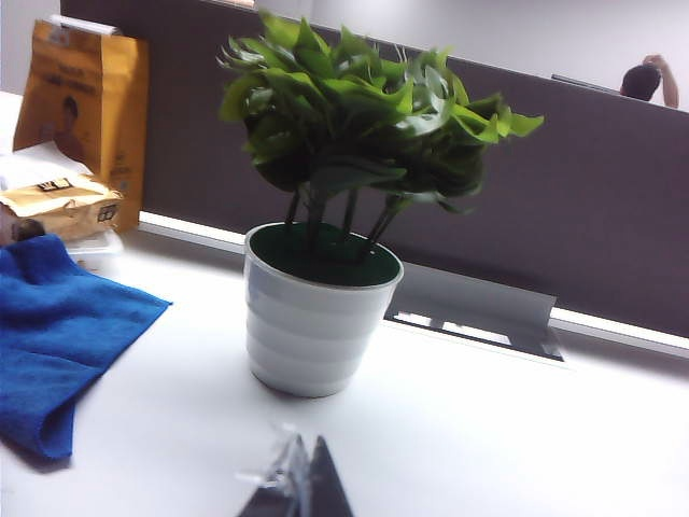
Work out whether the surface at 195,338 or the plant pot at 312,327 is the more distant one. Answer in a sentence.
The surface at 195,338 is deeper.
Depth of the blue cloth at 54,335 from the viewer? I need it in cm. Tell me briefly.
46.8 cm from the camera.
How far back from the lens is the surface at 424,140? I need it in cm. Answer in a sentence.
It's roughly 36.4 cm from the lens.
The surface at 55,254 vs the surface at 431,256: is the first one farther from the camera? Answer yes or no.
no
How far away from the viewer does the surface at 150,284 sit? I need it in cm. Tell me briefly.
Close to 61.1 cm.
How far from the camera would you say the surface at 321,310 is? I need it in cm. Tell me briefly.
About 41.2 cm from the camera.
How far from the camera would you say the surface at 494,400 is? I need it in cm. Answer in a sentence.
That's 53.9 cm.
